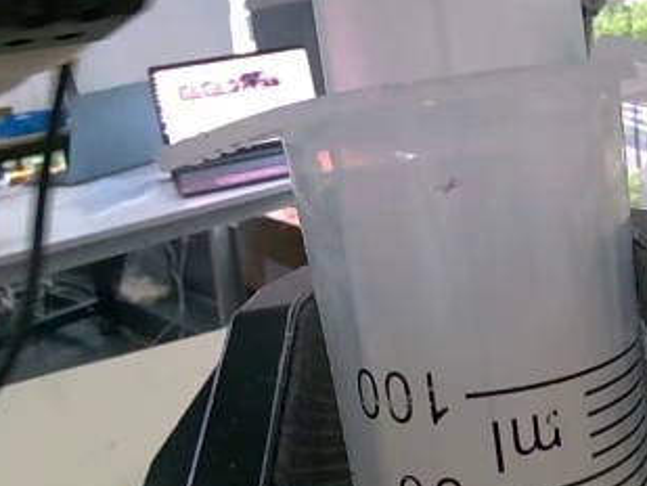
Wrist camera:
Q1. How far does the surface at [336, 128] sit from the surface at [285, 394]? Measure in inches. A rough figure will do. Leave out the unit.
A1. 1

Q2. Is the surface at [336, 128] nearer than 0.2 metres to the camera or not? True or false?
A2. true

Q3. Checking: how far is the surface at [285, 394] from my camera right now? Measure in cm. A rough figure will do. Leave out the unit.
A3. 8

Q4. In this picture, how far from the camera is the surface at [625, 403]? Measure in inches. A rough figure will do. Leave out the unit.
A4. 3

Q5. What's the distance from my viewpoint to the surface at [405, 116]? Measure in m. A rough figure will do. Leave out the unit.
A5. 0.07

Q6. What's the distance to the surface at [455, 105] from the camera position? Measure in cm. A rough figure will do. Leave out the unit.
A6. 7

